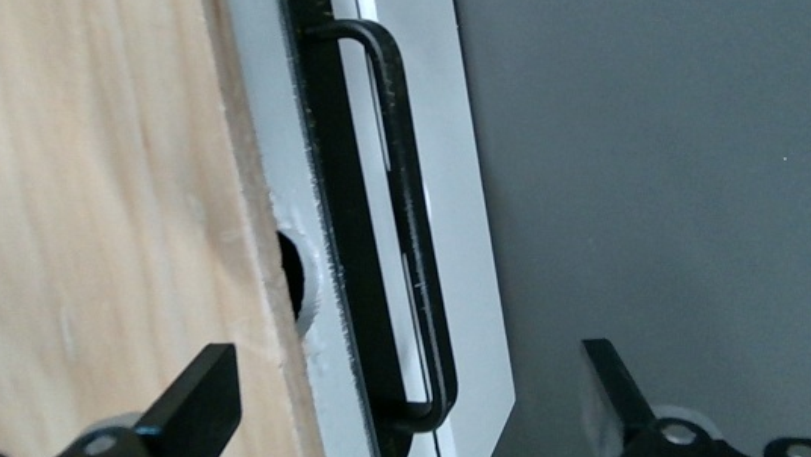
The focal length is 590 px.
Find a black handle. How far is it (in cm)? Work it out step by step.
Position in the image: (398, 416)
Endpoints: (338, 19), (421, 432)
Size in pixels = √((421 − 338)² + (432 − 19)²) = 421 px
Physical size ≈ 16.4 cm
Distance from the camera = focal length × physical size ÷ size in pixels = 590 × 16.4 ÷ 421 = 23.0 cm
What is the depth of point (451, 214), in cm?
32.0
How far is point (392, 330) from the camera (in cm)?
25.0
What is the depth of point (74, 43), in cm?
19.2
